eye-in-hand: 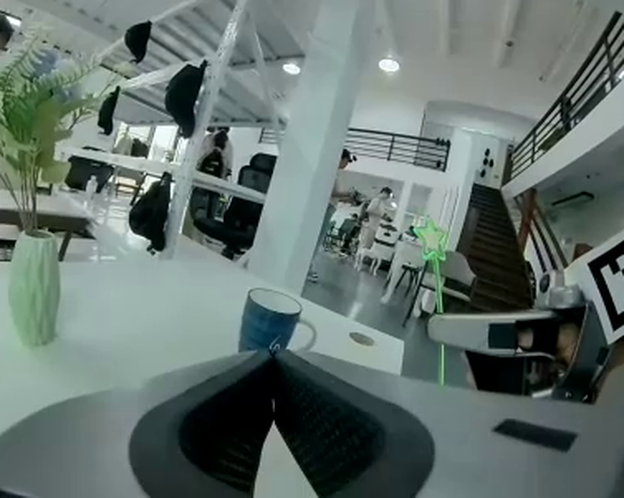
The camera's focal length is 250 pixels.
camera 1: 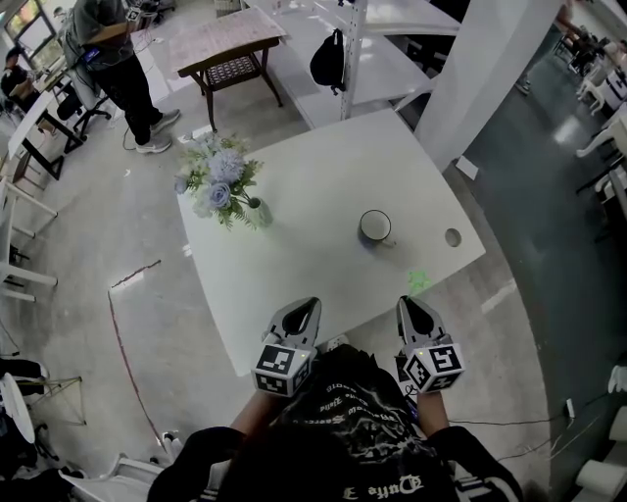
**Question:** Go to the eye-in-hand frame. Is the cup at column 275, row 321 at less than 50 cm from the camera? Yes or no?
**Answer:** Yes.

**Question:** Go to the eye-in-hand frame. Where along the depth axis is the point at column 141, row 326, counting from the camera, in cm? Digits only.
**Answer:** 33.8

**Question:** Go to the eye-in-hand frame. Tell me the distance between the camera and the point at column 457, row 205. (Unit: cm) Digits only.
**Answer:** 294.6

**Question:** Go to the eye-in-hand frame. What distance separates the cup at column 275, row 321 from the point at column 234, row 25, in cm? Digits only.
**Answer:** 107.5

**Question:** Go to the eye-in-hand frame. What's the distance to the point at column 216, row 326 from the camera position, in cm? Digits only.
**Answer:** 43.5

